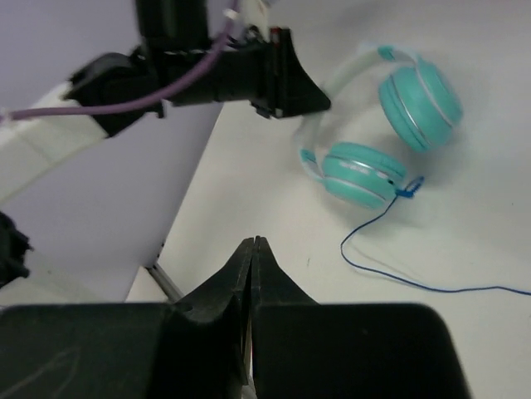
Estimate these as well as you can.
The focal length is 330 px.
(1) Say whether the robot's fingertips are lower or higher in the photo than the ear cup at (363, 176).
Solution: In the photo, the robot's fingertips appear lower than the ear cup at (363, 176).
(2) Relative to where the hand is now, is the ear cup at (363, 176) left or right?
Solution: I'd say right.
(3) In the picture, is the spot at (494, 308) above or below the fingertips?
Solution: The spot at (494, 308) appears below the fingertips in the picture.
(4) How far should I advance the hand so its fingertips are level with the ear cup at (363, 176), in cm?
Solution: Roughly 14.7 cm ahead of the tips.
